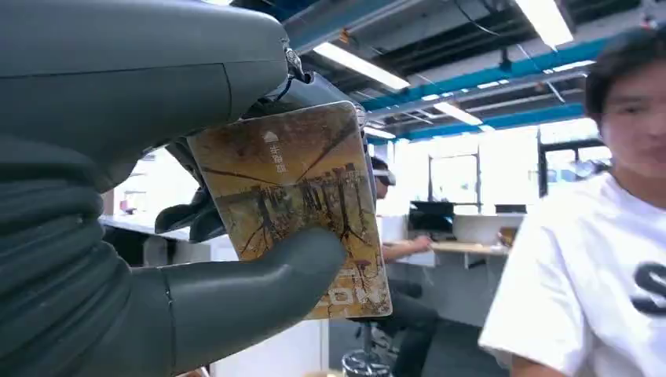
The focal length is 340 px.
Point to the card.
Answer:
(294,204)

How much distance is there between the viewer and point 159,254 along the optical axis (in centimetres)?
94.7
